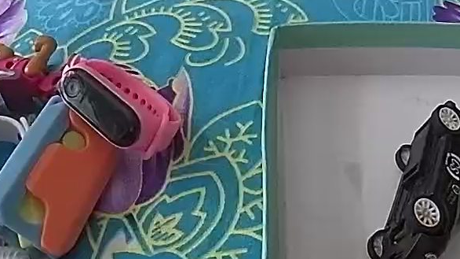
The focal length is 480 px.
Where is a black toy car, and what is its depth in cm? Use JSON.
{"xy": [439, 165], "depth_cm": 14.6}
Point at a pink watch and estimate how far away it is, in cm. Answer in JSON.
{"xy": [159, 119], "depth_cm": 19.5}
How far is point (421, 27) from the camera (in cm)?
19.0
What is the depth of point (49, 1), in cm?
30.8
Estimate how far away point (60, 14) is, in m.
0.296
